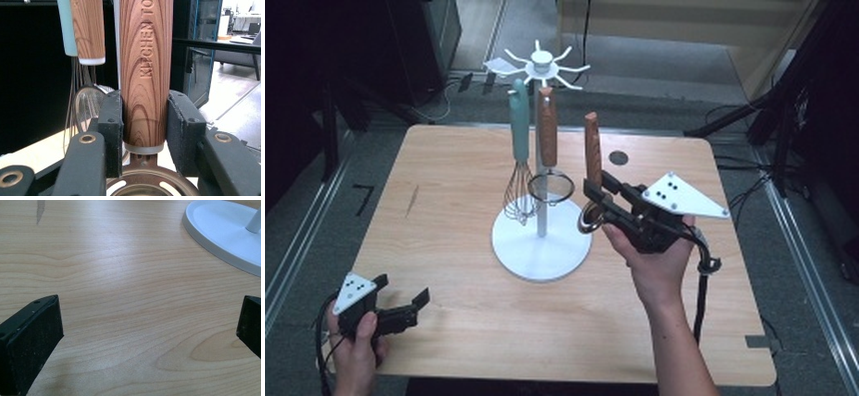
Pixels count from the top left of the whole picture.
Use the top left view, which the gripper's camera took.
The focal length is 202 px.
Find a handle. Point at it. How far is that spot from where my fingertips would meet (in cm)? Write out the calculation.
Where the fingertips would meet: at (147, 113), depth ≈ 11.2 cm
Handle: at (146, 60), depth ≈ 8.9 cm
Forward = object depth − fingertip depth = 8.9 − 11.2 = -2.3 cm
Right of the fingertips ≈ -0.2 cm
Down from the fingertips ≈ -2.5 cm
Straight-line distance = √(forward² + right² + down²) = √((-2.3)² + (-0.2)² + (-2.5)²) = 3.4 cm
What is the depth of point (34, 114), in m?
1.17
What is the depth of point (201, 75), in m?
1.95
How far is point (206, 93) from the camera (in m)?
2.22
